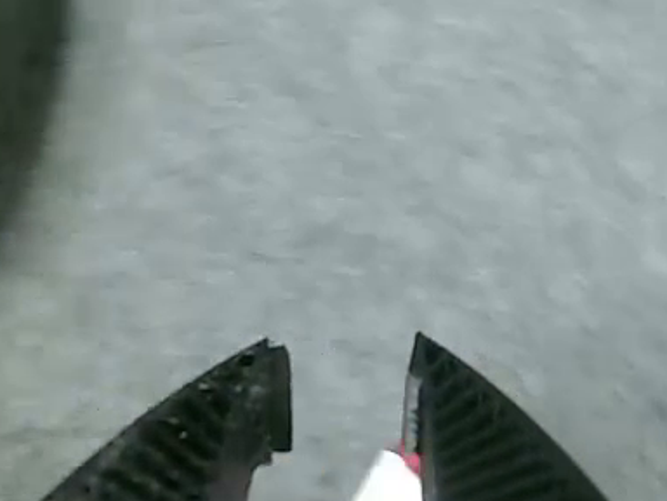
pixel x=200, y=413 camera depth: 0.117 m.
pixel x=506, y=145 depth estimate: 0.297 m.
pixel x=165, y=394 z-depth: 0.260 m.
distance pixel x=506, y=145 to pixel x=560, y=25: 0.053 m.
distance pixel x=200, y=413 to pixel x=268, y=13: 0.194 m.
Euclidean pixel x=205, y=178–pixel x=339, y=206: 0.048 m.
